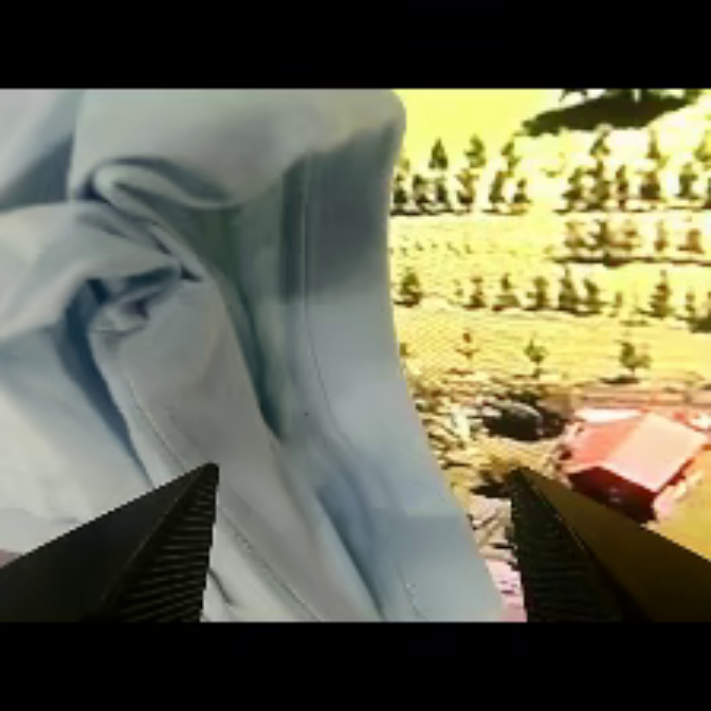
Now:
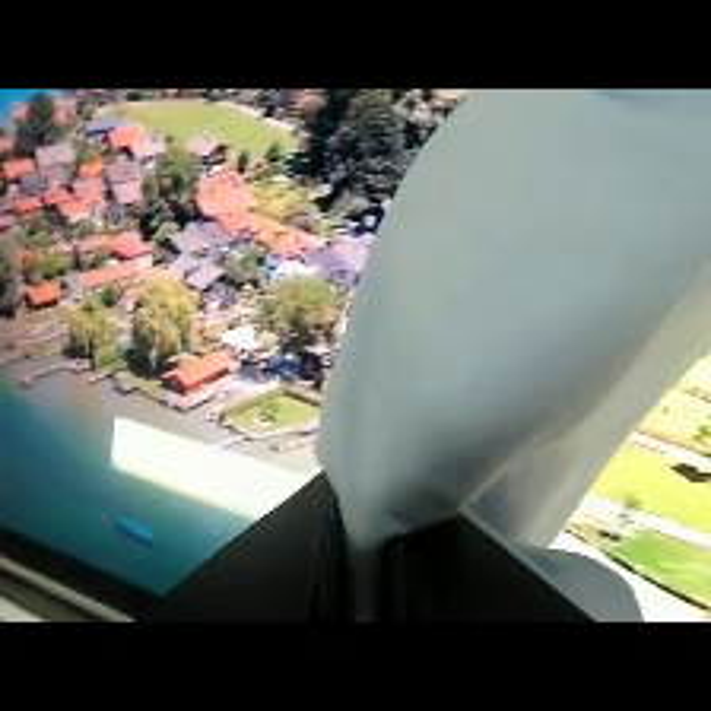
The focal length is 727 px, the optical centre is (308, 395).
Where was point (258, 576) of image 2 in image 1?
on the gripper
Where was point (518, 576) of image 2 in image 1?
on the gripper
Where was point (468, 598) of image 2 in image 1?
on the gripper
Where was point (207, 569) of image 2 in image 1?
on the gripper
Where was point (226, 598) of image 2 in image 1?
on the gripper
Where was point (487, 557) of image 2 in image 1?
on the gripper
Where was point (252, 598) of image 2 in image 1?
on the gripper
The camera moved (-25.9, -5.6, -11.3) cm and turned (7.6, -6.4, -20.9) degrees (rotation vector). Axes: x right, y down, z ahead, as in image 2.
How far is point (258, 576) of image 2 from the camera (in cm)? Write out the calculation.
Match in image 1: it moves with the camera, so can't triangulate
Depth by eye ≈ 11.6 cm
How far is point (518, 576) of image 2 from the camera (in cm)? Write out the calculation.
Match in image 1: it moves with the camera, so can't triangulate
Depth by eye ≈ 11.5 cm
